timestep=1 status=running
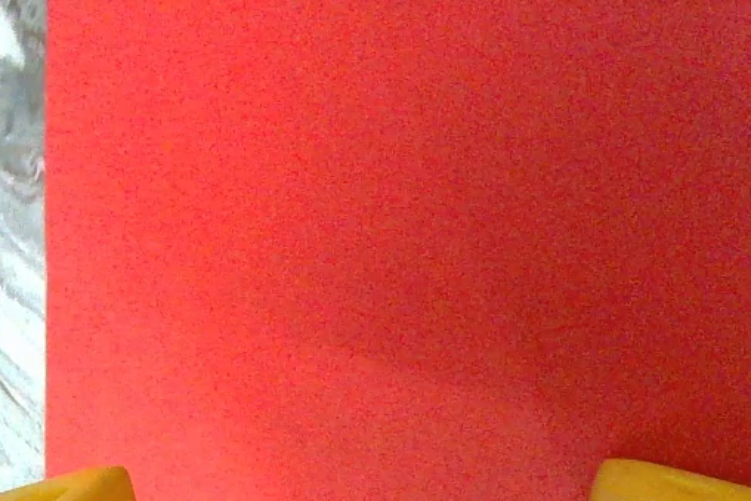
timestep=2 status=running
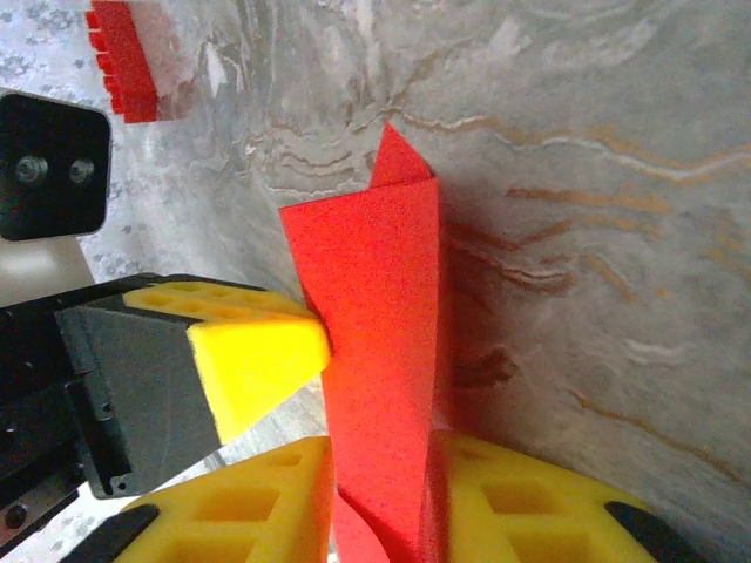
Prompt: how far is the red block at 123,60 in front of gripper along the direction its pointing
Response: 0.228 m from the fingertips.

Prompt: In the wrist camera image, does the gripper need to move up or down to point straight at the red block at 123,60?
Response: Shift up.

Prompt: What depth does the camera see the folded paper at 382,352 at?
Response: The camera is 0.112 m from the folded paper at 382,352.

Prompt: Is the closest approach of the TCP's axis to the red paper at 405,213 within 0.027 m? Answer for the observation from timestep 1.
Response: No.

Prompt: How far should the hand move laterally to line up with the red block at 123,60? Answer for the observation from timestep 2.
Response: My estimate is 0.149 m left.

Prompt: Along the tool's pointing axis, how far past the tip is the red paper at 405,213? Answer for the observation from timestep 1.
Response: The red paper at 405,213: 0.027 m.

